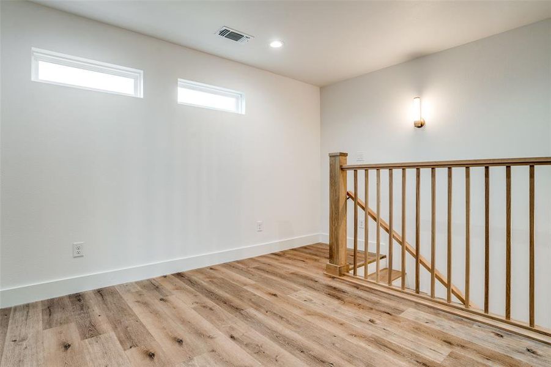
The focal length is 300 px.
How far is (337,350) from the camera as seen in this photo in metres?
1.65

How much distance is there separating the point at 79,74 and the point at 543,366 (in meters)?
3.76

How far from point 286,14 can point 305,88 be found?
1.86m

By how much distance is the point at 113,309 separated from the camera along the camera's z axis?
218cm

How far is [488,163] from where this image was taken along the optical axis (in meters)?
1.86

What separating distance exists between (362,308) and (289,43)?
100 inches

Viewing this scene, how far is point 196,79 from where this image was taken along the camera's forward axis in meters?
3.19

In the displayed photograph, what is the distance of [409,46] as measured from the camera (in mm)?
3090

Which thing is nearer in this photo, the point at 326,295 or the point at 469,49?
the point at 326,295

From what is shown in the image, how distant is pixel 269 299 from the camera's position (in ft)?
7.69

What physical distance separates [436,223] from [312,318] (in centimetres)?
204

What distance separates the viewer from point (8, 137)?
2.23 meters

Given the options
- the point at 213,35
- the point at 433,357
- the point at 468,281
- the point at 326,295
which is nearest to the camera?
the point at 433,357

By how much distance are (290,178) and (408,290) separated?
7.10 ft

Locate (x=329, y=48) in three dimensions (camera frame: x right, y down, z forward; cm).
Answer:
(57, -144, 314)

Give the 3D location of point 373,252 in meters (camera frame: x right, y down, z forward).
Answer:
(1.26, 0.89, 3.81)

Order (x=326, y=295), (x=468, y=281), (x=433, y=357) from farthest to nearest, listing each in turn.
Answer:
(x=326, y=295)
(x=468, y=281)
(x=433, y=357)

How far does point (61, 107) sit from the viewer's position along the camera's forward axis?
2.43m

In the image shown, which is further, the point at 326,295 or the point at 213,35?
the point at 213,35

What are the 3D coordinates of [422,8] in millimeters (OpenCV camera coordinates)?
(1195, -1426, 2404)

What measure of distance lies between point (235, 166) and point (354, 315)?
2.11 m

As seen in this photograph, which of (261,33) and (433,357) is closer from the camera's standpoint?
(433,357)

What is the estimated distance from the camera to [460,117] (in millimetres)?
3111
